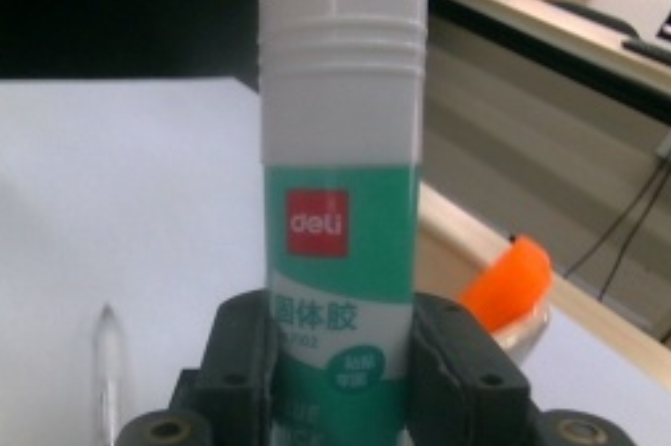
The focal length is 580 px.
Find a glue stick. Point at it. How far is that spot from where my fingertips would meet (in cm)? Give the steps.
Where the fingertips would meet: pixel (332, 336), depth ≈ 11.2 cm
Glue stick: pixel (339, 32), depth ≈ 7.8 cm
Forward = object depth - fingertip depth = 7.8 - 11.2 = -3.4 cm
Right of the fingertips ≈ -0.2 cm
Down from the fingertips ≈ -4.3 cm
Distance = √(forward² + right² + down²) = √((-3.4)² + (-0.2)² + (-4.3)²) = 5.5 cm
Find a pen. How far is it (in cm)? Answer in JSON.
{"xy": [106, 333], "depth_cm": 27.5}
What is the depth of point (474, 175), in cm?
158.0
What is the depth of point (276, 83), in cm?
8.3
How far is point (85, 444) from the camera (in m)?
0.233
